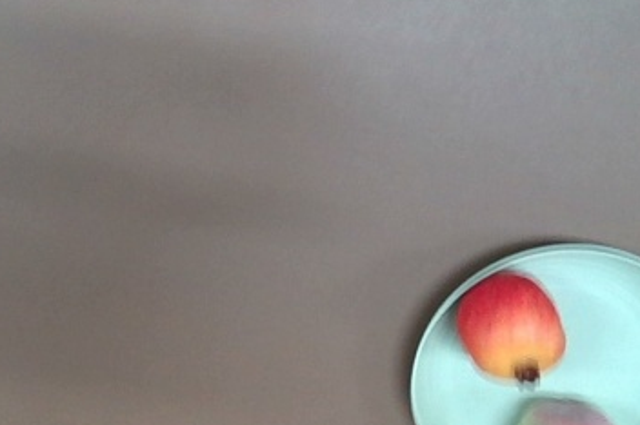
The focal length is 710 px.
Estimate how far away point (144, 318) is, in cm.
59.0
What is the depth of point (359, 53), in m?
0.504
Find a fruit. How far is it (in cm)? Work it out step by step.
Position in the image: (510, 329)
Edges: (477, 284), (543, 371)
Size in the image = √((543 - 477)² + (371 - 284)²) = 109 px
True size ≈ 7.6 cm
Distance from the camera = focal length × true size / size in the image = 710 × 7.6 / 109 = 49.5 cm
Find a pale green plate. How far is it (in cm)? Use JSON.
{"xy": [639, 344], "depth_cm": 53.9}
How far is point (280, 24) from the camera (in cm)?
50.5
